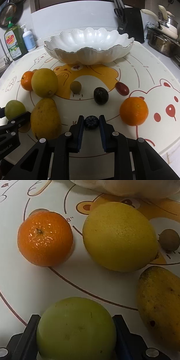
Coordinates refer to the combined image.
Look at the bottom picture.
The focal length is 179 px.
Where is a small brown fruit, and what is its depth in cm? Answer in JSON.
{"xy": [169, 240], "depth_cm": 15.9}
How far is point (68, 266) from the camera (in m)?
0.161
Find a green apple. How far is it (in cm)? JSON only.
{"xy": [75, 334], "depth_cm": 8.7}
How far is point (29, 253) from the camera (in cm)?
13.7
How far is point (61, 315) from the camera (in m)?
0.093
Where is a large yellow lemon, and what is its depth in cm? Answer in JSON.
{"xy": [119, 236], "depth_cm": 11.9}
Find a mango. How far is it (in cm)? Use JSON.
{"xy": [176, 311], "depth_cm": 9.9}
